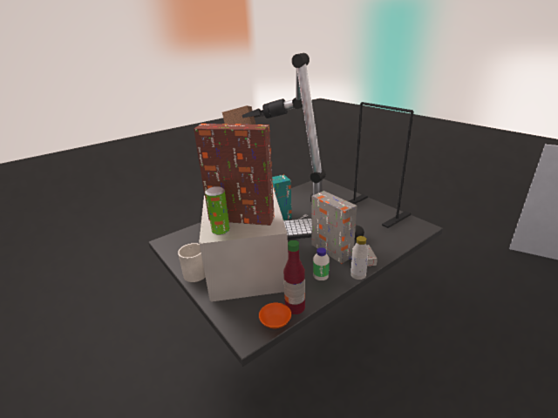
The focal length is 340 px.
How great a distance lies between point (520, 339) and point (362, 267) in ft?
3.64

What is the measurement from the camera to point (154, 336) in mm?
1705

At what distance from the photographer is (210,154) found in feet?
3.07

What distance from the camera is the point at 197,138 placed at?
0.92 meters

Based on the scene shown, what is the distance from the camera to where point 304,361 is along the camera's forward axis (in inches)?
60.66

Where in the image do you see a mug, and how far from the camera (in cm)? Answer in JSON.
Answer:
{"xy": [192, 264], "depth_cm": 109.5}

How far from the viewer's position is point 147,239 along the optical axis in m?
2.50

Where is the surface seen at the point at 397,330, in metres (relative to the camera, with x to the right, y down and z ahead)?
(0.588, 0.605, 1.675)

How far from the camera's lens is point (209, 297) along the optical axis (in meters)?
1.04

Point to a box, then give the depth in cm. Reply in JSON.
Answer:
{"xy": [333, 225], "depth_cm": 114.9}

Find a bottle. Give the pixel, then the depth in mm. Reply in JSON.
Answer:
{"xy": [359, 259], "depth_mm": 1066}

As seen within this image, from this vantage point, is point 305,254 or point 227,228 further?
point 305,254

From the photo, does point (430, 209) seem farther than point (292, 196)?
Yes

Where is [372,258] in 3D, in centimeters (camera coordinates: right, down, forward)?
(32.1, 16.9, 115.4)

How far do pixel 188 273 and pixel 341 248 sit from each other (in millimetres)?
520

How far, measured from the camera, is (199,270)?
43.94 inches

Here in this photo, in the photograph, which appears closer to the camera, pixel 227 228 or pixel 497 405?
pixel 227 228

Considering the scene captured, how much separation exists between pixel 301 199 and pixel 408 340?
85.2 centimetres

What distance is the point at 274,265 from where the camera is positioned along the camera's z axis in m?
1.01

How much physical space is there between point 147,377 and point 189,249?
0.76 meters
